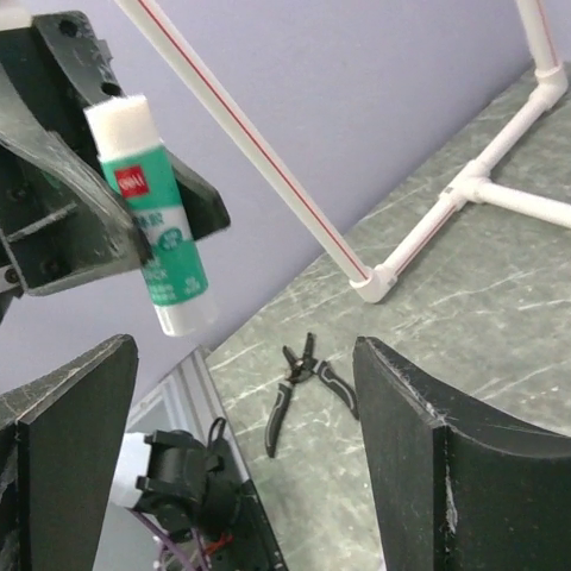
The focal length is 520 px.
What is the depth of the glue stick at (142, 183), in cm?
15.2
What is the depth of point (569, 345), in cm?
50.2
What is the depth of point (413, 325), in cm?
63.0
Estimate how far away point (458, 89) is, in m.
0.793
